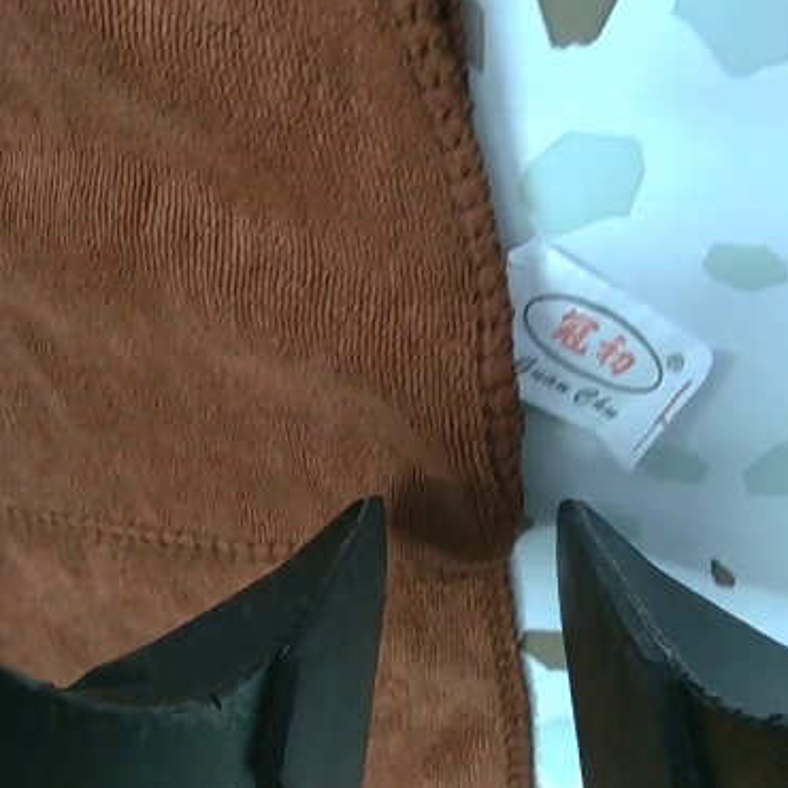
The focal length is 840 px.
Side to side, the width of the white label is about 3.2 cm.
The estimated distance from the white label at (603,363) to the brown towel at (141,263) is 8.4 cm.
